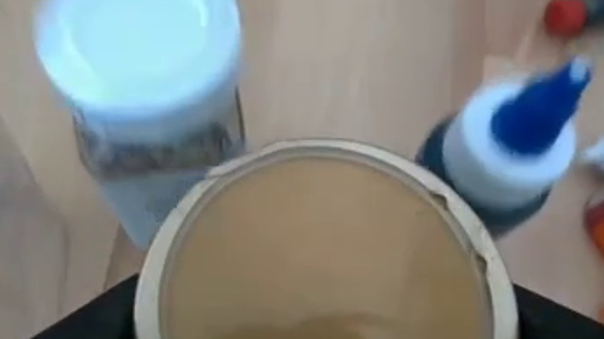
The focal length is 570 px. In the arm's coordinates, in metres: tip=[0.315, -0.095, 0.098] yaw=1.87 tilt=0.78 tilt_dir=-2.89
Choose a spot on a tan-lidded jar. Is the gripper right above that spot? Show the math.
Tan-lidded jar: pixel (324, 322)
Where the gripper would land: (317, 304)
Offset right in the picture ≈ -0.002 m
Offset up in the picture ≈ -0.008 m
Picture right, in the arm's axes = (cos(yaw), sin(yaw)) = (cos(1.87), sin(1.87)) = (-0.295, 0.956)
Picture up, in the arm's axes = (-sin(yaw), cos(yaw)) = (-0.956, -0.295)
Move = offset right × picture right + offset up × picture up = -0.002 × (-0.295, 0.956) + (-0.008) × (-0.956, -0.295) = (0.008, 0.000) m
Goal = tip + move = (0.315, -0.095) + (0.008, 0.000) = (0.323, -0.095) m
Distance to move = √(0.008² + 0.000²) = 0.008 m
Lined up (within 0.02 m)? 0.008 < 0.02, so yes
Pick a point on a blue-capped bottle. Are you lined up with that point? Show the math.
Blue-capped bottle: pixel (515, 149)
Where the gripper would land: (317, 304)
Offset right in the picture ≈ 0.047 m
Offset up in the picture ≈ 0.037 m
Picture right, in the arm's axes = (cos(yaw), sin(yaw)) = (cos(1.87), sin(1.87)) = (-0.295, 0.956)
Picture up, in the arm's axes = (-sin(yaw), cos(yaw)) = (-0.956, -0.295)
Move = offset right × picture right + offset up × picture up = 0.047 × (-0.295, 0.956) + 0.037 × (-0.956, -0.295) = (-0.049, 0.034) m
Goal = tip + move = (0.315, -0.095) + (-0.049, 0.034) = (0.266, -0.061) m
Distance to move = √((-0.049)² + 0.034²) = 0.060 m
Lined up (within 0.02 m)? 0.060 ≥ 0.02, so no
